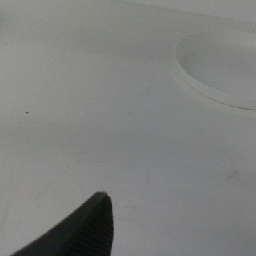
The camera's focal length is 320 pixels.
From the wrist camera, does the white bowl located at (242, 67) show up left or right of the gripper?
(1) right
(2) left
1
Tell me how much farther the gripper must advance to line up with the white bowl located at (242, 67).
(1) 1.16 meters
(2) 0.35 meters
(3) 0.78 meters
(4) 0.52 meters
2
